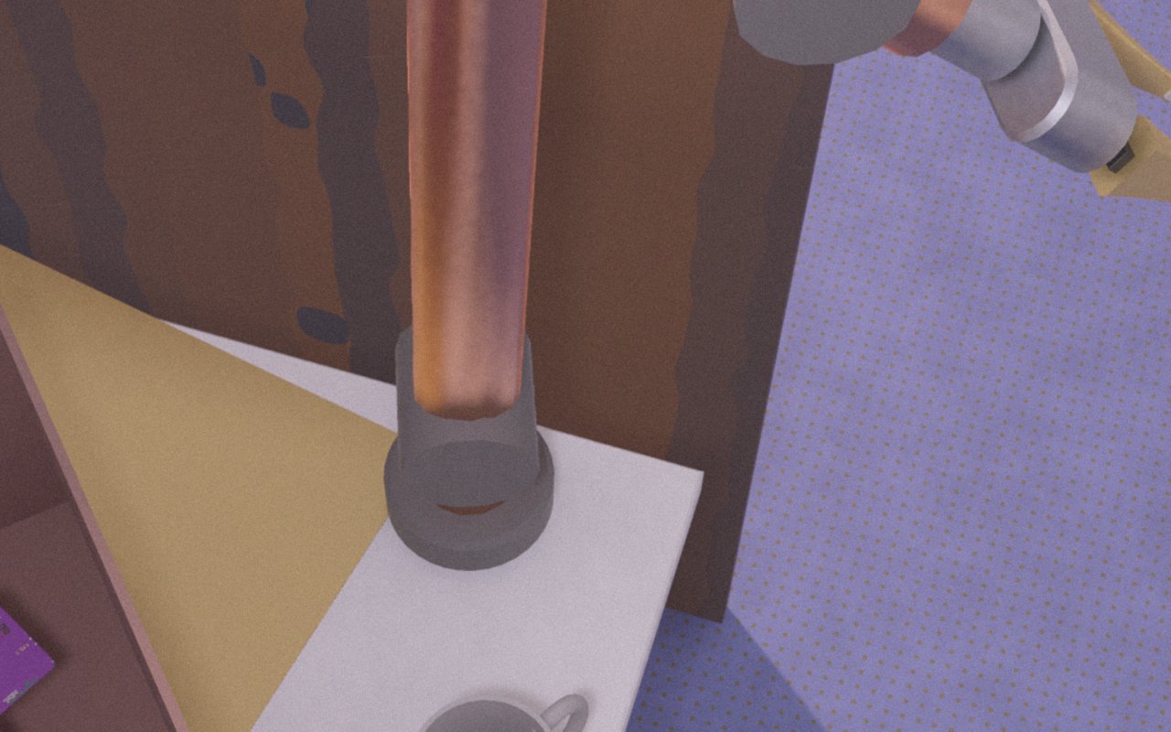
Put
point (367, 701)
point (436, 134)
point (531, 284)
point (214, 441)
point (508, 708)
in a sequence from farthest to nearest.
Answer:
point (531, 284)
point (214, 441)
point (367, 701)
point (508, 708)
point (436, 134)

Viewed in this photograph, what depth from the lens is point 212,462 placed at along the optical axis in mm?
1291

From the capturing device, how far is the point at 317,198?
62.93 inches

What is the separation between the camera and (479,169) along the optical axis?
3.109ft

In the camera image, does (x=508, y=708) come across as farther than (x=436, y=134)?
Yes

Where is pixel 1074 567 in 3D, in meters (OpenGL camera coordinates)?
(0.481, -0.198, -2.051)

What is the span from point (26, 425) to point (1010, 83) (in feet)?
1.929

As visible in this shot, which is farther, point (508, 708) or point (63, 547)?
point (63, 547)

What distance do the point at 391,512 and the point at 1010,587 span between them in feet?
3.145

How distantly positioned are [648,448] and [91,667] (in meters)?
0.658

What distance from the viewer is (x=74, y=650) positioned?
48.05 inches

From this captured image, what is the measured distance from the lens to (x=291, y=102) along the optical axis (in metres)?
1.503

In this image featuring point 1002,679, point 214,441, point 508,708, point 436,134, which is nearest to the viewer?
point 436,134

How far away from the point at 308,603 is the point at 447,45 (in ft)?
1.545

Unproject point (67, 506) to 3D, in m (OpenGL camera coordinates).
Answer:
(-0.315, -0.085, -1.269)

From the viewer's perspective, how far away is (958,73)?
237.4 cm

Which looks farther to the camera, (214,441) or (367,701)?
(214,441)

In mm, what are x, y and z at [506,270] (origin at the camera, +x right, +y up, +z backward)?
(-39, 47, -1029)

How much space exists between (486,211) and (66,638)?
1.397ft

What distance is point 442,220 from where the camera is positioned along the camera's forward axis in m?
0.988

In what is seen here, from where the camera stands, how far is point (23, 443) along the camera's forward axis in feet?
3.934

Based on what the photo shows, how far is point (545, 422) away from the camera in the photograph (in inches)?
70.22

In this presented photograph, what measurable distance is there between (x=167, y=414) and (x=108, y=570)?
30.8 centimetres
